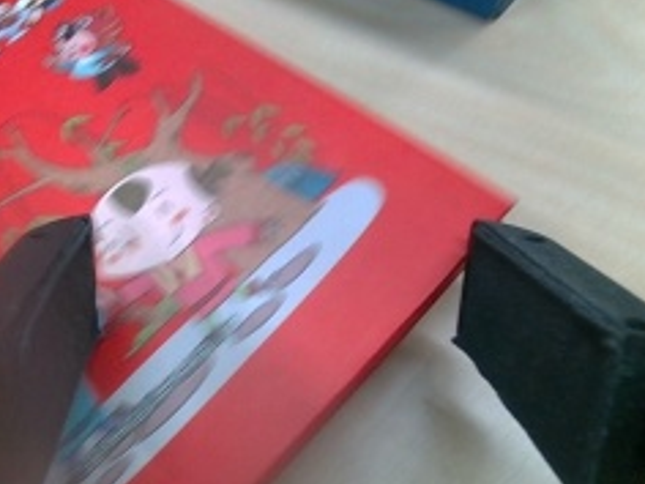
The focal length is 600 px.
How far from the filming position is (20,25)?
0.14m

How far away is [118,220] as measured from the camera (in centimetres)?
9.8

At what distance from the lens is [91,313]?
0.09 metres

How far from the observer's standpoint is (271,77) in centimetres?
12.2

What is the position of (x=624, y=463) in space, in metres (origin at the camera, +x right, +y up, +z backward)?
(0.034, -0.025, -0.074)

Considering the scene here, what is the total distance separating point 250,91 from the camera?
0.12m

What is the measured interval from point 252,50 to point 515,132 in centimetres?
7.0

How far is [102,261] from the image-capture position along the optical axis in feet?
0.31

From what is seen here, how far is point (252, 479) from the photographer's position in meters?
0.08

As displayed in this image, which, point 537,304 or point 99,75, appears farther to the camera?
point 99,75

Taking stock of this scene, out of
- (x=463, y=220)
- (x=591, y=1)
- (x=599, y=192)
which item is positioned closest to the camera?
(x=463, y=220)

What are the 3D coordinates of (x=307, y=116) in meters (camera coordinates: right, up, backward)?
(-0.003, 0.024, -0.114)

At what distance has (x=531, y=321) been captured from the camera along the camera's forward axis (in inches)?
3.25

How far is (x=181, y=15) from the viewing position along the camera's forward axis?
0.14m

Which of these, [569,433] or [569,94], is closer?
[569,433]

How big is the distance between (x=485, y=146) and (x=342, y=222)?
70 mm

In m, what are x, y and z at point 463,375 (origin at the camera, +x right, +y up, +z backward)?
(0.028, -0.027, -0.128)

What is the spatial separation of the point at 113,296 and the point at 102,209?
1.8cm

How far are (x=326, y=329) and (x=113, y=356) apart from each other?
32 millimetres

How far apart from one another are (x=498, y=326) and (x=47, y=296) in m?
0.06

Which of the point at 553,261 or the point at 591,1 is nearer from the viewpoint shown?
the point at 553,261

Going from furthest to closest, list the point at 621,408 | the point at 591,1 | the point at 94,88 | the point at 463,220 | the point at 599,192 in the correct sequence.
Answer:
1. the point at 591,1
2. the point at 599,192
3. the point at 94,88
4. the point at 463,220
5. the point at 621,408

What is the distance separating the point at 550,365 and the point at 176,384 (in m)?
0.05
